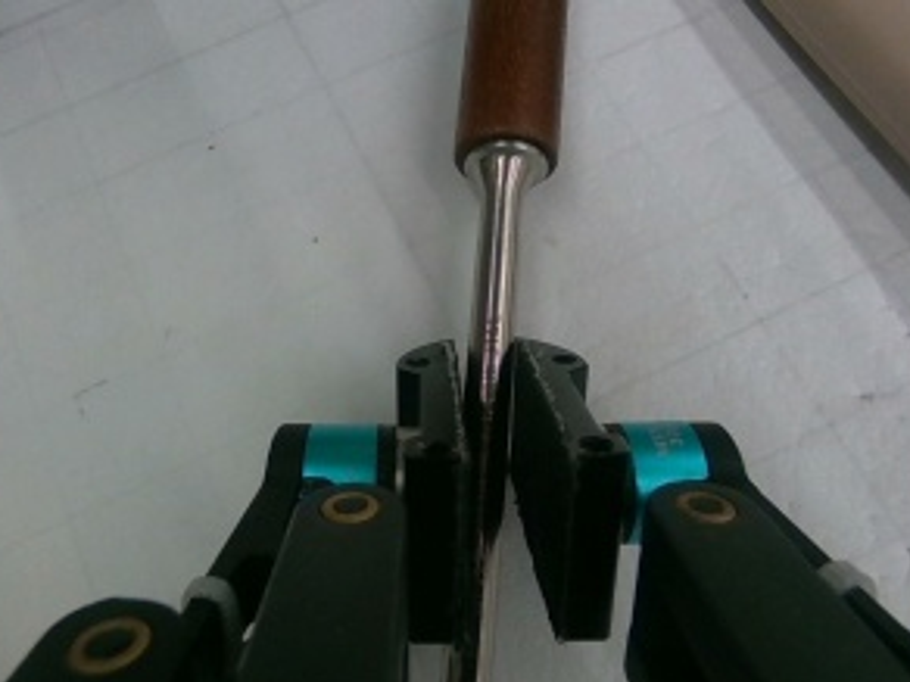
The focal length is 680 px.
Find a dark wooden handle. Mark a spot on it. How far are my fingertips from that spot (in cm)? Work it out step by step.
Where the fingertips would meet: pixel (469, 411), depth ~ 11.2 cm
Dark wooden handle: pixel (518, 119), depth ~ 9.4 cm
Ahead = object depth - fingertip depth = 9.4 - 11.2 = -1.8 cm
Right of the fingertips ~ 0.6 cm
Down from the fingertips ~ -4.2 cm
Straight-line distance = sqrt(ahead**2 + right**2 + down**2) = sqrt((-1.8)**2 + 0.6**2 + (-4.2)**2) = 4.6 cm
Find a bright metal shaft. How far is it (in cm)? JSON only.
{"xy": [503, 166], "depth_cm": 9.6}
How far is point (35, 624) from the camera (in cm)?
11.0
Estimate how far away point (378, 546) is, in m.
0.061
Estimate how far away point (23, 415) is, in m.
0.119
